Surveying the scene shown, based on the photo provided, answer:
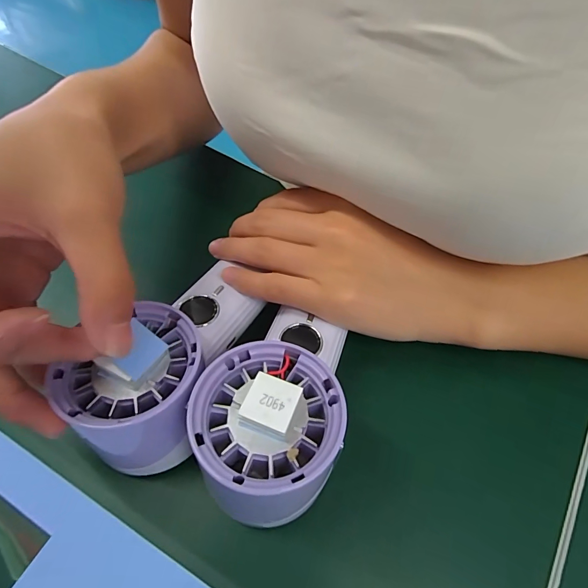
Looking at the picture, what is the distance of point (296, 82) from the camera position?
15.2 centimetres

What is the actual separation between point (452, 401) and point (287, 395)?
149 millimetres

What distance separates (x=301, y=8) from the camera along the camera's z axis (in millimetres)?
135

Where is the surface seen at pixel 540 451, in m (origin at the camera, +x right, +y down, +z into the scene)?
(0.141, 0.090, 0.209)

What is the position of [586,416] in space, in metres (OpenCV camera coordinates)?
(0.168, 0.071, 0.210)

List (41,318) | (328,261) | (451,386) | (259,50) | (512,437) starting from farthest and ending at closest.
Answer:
(451,386), (512,437), (328,261), (259,50), (41,318)

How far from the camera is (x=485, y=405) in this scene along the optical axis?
0.785ft

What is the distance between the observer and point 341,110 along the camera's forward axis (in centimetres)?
14.8

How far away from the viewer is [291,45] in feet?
0.473

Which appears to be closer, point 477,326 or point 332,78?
point 332,78

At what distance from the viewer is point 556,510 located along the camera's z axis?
0.611 ft

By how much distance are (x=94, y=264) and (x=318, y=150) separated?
10.6 centimetres

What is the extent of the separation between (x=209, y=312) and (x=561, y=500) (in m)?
0.207

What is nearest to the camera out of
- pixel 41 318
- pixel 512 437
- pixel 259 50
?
pixel 41 318

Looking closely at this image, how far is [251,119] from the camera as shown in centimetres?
17.9

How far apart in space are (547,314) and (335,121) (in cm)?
15.0

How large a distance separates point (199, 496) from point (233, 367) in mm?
76

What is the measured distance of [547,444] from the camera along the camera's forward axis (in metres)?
0.210

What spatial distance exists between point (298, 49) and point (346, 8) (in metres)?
0.024

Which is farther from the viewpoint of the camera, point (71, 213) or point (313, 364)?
point (313, 364)

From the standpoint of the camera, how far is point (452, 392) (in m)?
0.250

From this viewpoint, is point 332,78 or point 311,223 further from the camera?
point 311,223

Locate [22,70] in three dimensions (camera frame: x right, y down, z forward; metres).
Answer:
(-0.471, -0.388, 0.635)
